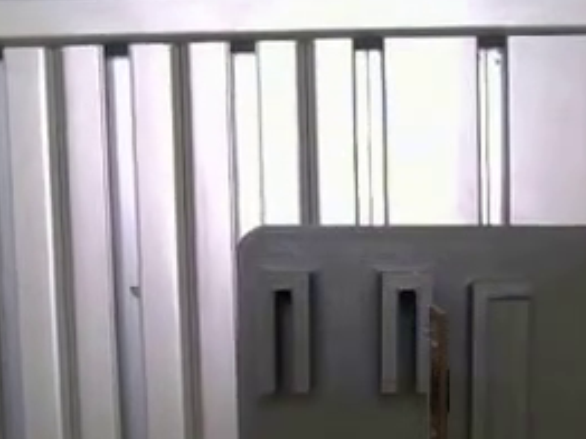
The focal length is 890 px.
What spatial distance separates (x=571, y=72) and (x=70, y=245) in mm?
169

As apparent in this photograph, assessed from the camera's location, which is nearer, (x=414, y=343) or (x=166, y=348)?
(x=414, y=343)

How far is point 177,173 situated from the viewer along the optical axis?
28.9 cm

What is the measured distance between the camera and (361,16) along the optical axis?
0.288m

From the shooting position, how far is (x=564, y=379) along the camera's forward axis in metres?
0.269

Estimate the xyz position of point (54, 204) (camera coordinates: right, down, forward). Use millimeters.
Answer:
(-75, -4, 291)

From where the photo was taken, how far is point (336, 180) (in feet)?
0.937

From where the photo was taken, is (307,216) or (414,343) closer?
(414,343)

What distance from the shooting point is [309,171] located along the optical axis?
28.7 cm

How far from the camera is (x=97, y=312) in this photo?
28.8 centimetres

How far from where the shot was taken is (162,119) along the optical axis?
0.954 ft

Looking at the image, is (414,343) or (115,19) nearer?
(414,343)

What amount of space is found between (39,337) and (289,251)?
86mm

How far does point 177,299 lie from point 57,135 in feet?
0.211

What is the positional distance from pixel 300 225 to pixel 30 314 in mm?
92

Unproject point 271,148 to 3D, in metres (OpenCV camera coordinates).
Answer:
(-0.006, -0.022, 0.288)

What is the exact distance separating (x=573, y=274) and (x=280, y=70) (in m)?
0.112

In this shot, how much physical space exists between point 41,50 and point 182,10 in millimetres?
46

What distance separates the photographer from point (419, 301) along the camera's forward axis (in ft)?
0.830

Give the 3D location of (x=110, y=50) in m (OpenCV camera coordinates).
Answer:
(-0.057, -0.052, 0.296)

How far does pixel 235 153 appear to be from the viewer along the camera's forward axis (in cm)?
29.0
